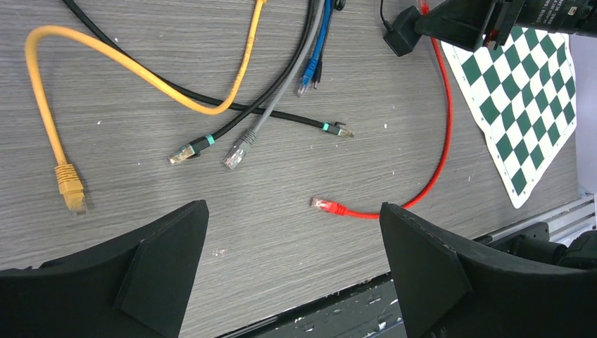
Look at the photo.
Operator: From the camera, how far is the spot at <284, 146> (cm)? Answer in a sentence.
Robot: The distance from the camera to the spot at <284, 146> is 33.0 cm.
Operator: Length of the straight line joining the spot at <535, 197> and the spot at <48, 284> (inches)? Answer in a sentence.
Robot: The distance separating the spot at <535, 197> and the spot at <48, 284> is roughly 27.7 in.
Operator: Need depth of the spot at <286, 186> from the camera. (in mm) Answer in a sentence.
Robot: From the viewpoint of this photo, the spot at <286, 186> is 333 mm away.
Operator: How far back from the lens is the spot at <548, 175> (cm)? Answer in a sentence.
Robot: From the viewpoint of this photo, the spot at <548, 175> is 58.1 cm away.
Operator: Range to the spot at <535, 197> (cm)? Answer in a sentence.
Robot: The spot at <535, 197> lies at roughly 56.1 cm from the camera.
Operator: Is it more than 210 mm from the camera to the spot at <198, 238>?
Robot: No
